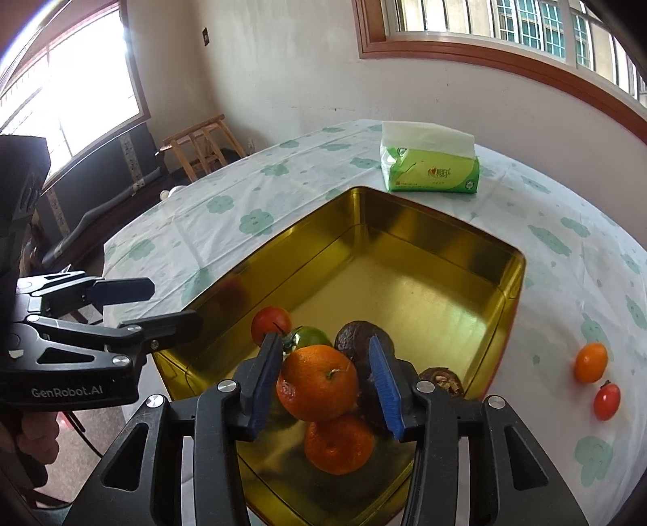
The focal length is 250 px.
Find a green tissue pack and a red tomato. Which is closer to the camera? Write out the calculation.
Green tissue pack: pixel (423, 155), depth ≈ 27.5 cm
Red tomato: pixel (270, 318), depth ≈ 16.7 cm
Comparison: 16.7 < 27.5
Answer: red tomato
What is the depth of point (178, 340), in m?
0.11
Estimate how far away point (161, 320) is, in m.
0.11
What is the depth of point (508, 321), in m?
0.12
